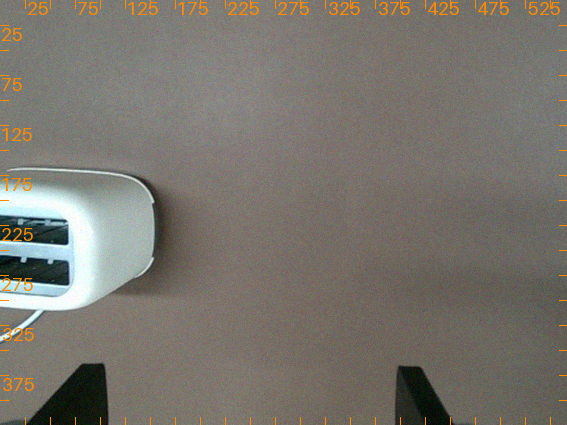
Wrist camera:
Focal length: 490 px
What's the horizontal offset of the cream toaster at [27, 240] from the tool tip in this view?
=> 10.2 inches left
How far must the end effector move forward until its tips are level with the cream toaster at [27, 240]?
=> 13.8 inches
